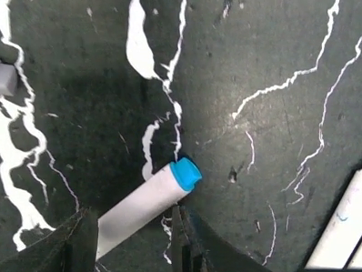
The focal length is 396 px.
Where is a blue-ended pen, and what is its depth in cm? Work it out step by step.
Location: (155, 194)
Endpoints: (131, 192), (152, 219)
Apparent size = √((152 - 131)² + (219 - 192)²) = 34 px
Physical size ≈ 1.3 cm
Distance = focal length · physical size / apparent size = 396 · 1.3 / 34 = 15.1 cm
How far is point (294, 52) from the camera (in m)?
0.131
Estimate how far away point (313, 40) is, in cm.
13.0
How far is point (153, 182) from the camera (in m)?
0.147
